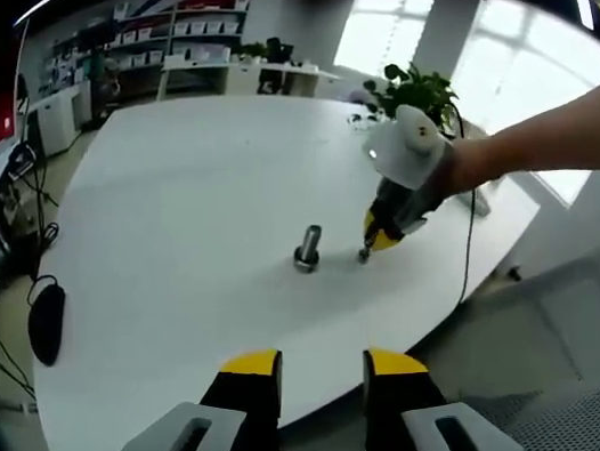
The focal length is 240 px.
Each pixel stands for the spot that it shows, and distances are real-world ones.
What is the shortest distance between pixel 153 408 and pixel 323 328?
0.223 metres

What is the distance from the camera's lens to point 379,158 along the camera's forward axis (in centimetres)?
22.3

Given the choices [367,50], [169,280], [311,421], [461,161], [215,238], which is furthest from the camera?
[367,50]

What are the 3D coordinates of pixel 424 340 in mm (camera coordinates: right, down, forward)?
(178, 164, 285)

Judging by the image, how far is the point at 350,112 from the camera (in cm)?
112.0

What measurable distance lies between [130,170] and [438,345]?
0.677 metres

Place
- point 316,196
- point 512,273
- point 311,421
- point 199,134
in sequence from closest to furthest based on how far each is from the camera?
point 311,421 < point 316,196 < point 199,134 < point 512,273

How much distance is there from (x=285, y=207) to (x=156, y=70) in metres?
5.296

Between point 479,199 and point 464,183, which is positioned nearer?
point 464,183

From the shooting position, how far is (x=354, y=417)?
0.627 ft

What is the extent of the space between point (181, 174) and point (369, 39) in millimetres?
4213

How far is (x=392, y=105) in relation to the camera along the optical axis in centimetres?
87.3

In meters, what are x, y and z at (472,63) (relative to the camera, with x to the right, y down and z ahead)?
(1.939, -1.973, 1.797)

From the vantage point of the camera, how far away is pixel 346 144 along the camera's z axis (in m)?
0.737

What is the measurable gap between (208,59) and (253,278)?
336.0cm

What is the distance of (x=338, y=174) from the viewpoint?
0.568 metres

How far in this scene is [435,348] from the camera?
269 millimetres

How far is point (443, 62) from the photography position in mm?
2094

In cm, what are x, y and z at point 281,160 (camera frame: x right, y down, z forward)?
(-4.6, -15.5, 56.3)

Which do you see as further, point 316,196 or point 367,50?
point 367,50

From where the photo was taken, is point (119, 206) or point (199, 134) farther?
point (199, 134)

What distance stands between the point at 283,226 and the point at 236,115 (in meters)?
0.573

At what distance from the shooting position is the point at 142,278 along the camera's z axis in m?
0.269
